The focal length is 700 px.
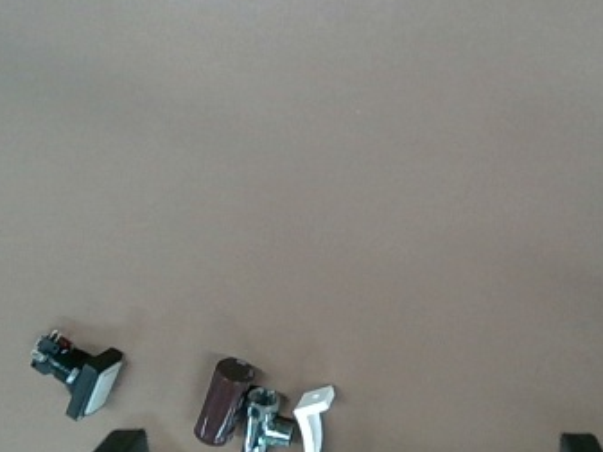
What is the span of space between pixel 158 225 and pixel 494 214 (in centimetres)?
24.2

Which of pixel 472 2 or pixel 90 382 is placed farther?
pixel 90 382

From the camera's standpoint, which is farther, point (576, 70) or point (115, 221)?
point (115, 221)

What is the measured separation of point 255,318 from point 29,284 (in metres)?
0.18

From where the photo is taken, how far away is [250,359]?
1.775 ft

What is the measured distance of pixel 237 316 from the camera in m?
0.53

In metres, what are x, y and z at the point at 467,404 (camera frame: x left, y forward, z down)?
(-0.125, 0.512, 0.134)

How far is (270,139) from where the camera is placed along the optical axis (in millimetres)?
488

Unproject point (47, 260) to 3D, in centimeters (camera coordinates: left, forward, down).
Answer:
(18.9, 55.5, 2.6)

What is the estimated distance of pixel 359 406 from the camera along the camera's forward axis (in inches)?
20.94

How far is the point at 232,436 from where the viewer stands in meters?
0.55

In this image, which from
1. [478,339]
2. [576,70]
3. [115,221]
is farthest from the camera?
[115,221]

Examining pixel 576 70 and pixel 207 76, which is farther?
pixel 207 76

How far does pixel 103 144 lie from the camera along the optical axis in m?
0.52

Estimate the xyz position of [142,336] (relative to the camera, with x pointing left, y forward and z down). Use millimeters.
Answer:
(119, 556, 84)

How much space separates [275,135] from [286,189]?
0.04 meters

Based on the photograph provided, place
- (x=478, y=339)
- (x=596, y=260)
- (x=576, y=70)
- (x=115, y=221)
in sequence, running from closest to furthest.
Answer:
(x=576, y=70), (x=596, y=260), (x=478, y=339), (x=115, y=221)

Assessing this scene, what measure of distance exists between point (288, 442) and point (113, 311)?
0.544 ft

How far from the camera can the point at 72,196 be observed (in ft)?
1.76

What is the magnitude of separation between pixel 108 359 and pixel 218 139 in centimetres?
19.4

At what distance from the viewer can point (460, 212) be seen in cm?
47.2

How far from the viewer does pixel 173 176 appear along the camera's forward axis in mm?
513

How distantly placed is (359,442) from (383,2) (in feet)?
1.07
